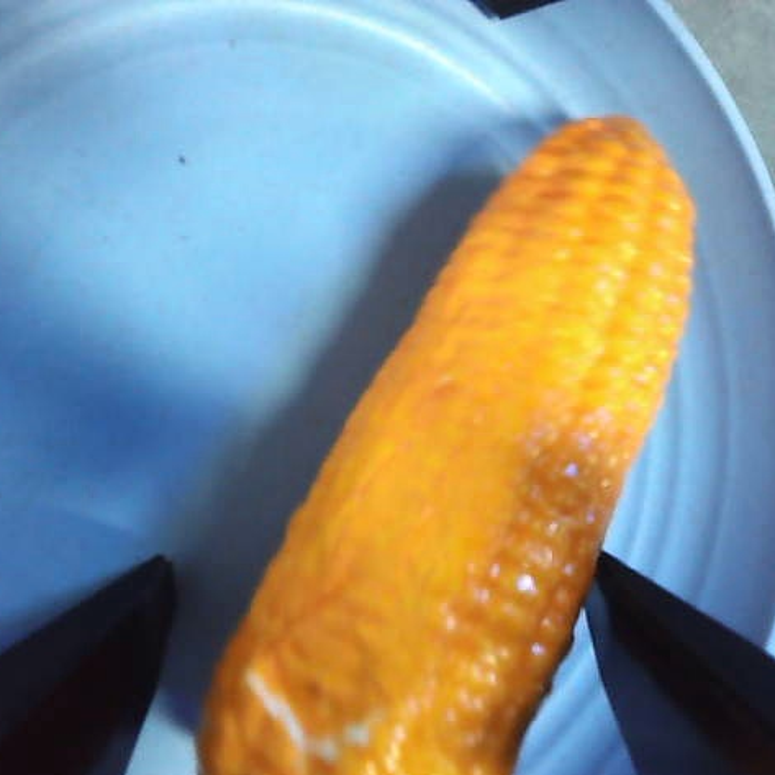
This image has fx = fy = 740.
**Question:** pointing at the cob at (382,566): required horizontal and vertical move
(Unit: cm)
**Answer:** 0.1 centimeters to the left, 1.4 centimeters up

